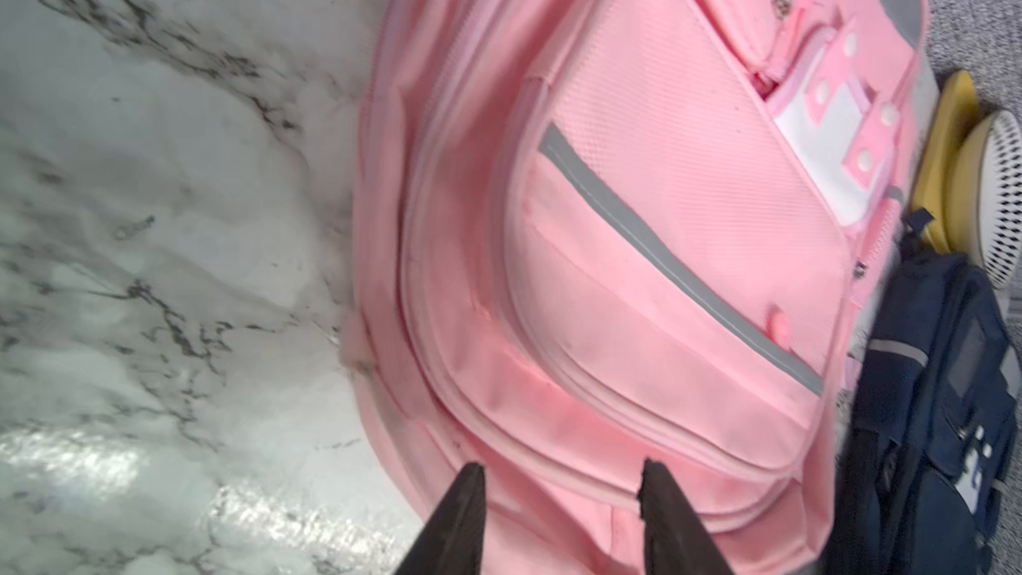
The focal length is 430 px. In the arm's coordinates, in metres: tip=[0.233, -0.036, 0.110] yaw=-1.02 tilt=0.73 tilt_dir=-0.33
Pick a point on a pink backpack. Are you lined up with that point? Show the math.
Pink backpack: at (634, 132)
Where the gripper would land if it went straight down: (471, 409)
Gap right in the image ≈ 0.050 m
Gap up in the image ≈ 0.081 m
Image right, in the arm's axes = (cos(yaw), sin(yaw)) = (cos(-1.02), sin(-1.02)) = (0.523, -0.852)
Image up, in the arm's axes = (-sin(yaw), cos(yaw)) = (0.852, 0.523)
Move = gap right * image right + gap up * image up = 0.050 * (0.523, -0.852) + 0.081 * (0.852, 0.523) = (0.095, 0.000) m
New position = tip + move = (0.233, -0.036) + (0.095, 0.000) = (0.328, -0.036) m
Length of the move = sqrt(0.095^2 + 0.000^2) = 0.095 m
Lined up (within 0.02 m)? 0.095 >= 0.02, so no
